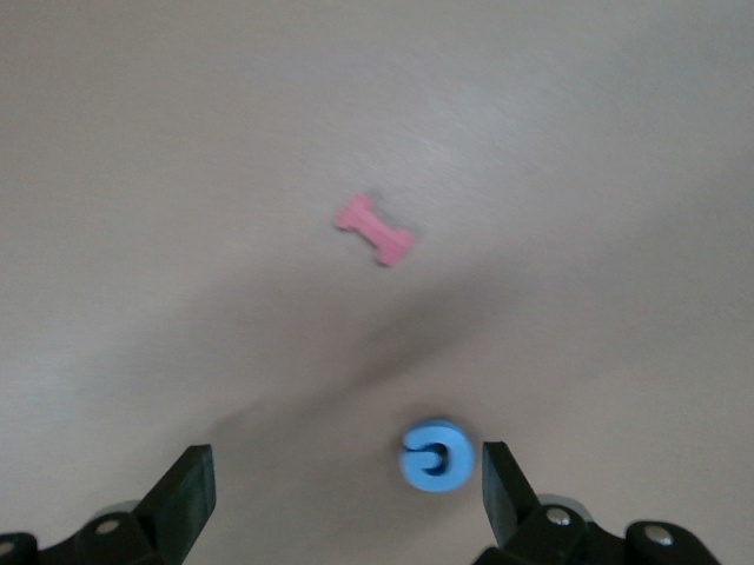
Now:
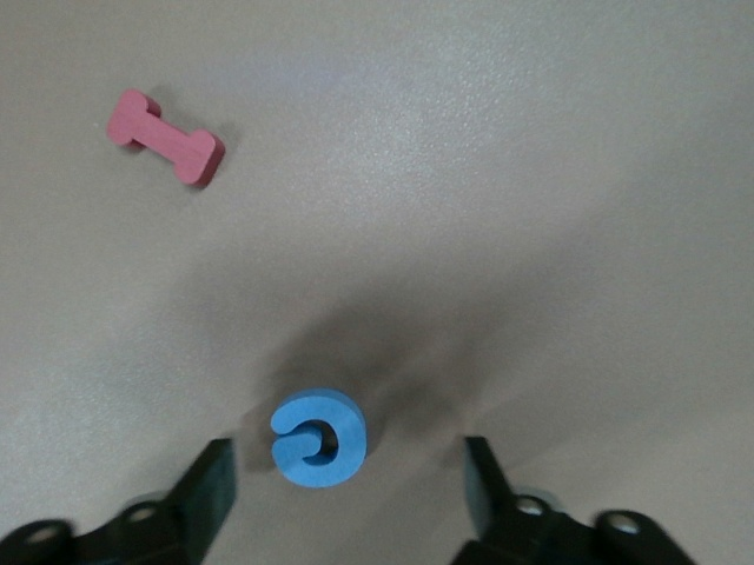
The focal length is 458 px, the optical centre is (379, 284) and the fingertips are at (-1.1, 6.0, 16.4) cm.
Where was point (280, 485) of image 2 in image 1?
[396, 485]
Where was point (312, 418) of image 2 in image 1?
[436, 442]
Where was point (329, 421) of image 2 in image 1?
[446, 446]
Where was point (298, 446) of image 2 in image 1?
[420, 460]
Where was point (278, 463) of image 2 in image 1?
[404, 469]
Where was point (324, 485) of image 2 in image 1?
[433, 490]
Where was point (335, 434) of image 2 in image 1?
[448, 456]
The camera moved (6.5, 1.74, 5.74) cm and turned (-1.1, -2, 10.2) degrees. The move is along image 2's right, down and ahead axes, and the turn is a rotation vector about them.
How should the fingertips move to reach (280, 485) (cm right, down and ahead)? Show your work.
In image 1: (396, 485)
Lens distortion: small
Corrected for the turn = (396, 485) rotated by (1.1, 2, -10.2) degrees = (446, 468)
Disparity in x = 446 - 280 = 166 px
Pixels from centre = 446 - 379 = 67 px
Depth = (focal length · move right - pixels from centre · move ahead) / disparity = (458 · 6.5 - 67 · 5.74) / 166 = (2977 - 384.58) / 166 = 2592.42 / 166 = 15.6 cm
Right of the camera = (x - centre x) · depth / focal length = (280 - 379) · 15.6 / 458 = -3.4 cm
Down from the camera = (y - centre y) · depth / focal length = (485 - 284) · 15.6 / 458 = 6.8 cm
From the fingertips = (right, down, depth) - fingertips = (-3.4, 6.8, 15.6) - (-1.1, 6.0, 16.4) = (-2.3, 0.8, -0.8) cm
If I closed now, would that point be between the fingertips? maybe
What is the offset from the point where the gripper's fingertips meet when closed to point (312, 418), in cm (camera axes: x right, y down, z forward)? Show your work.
In image 1: (436, 442)
Lens distortion: small
Corrected for the turn = (436, 442) rotated by (1.1, 2, -10.2) degrees = (478, 419)
Disparity in x = 478 - 312 = 166 px
Pixels from centre = 478 - 379 = 99 px
Depth = (focal length · move right - pixels from centre · move ahead) / disparity = (458 · 6.5 - 99 · 5.74) / 166 = (2977 - 568.26) / 166 = 2408.74 / 166 = 14.5 cm
Right of the camera = (x - centre x) · depth / focal length = (312 - 379) · 14.5 / 458 = -2.1 cm
Down from the camera = (y - centre y) · depth / focal length = (418 - 284) · 14.5 / 458 = 4.2 cm
From the fingertips = (right, down, depth) - fingertips = (-2.1, 4.2, 14.5) - (-1.1, 6.0, 16.4) = (-1.0, -1.8, -1.9) cm
If I closed now, would that point be between the fingertips? no
